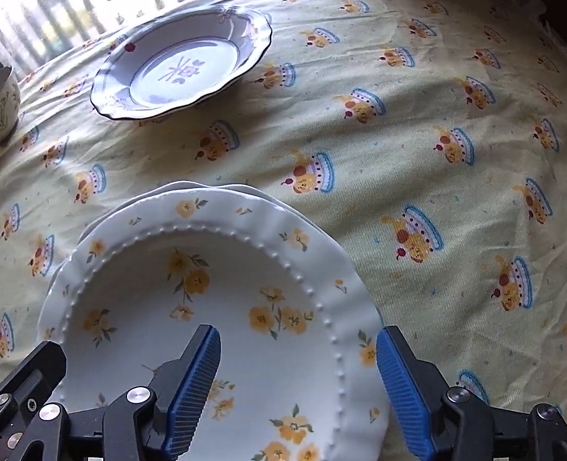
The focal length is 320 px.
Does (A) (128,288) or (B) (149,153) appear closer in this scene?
(A) (128,288)

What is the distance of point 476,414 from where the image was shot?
0.198ft

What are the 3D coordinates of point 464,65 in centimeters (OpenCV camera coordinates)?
(17.7, -16.9, 25.2)

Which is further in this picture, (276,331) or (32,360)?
(276,331)

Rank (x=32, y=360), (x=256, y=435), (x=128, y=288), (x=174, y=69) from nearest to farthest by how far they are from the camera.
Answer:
(x=32, y=360)
(x=256, y=435)
(x=128, y=288)
(x=174, y=69)

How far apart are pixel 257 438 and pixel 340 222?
137 millimetres

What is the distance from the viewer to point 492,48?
27.0 cm

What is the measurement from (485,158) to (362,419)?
208 mm

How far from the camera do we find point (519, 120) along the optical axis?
0.223m

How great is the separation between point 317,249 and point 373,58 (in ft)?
0.702

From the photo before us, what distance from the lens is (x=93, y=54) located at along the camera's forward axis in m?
0.327

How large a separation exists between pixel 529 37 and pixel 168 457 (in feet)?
1.776

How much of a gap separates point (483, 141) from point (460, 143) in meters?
0.023

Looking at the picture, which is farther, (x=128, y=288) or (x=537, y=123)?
(x=537, y=123)

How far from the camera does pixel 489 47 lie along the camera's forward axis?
0.886 ft

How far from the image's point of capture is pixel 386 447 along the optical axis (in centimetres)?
14.4

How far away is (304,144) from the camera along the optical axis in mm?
226

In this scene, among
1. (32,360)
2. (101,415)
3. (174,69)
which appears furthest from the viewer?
(174,69)

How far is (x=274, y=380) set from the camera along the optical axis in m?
0.152

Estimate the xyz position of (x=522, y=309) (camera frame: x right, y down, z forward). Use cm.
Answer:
(16.0, 5.1, 16.6)

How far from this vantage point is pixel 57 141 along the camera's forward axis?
26.4cm

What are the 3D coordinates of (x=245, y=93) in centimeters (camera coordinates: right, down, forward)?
(-3.3, -11.7, 25.5)

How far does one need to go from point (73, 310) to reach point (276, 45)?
28.7 cm
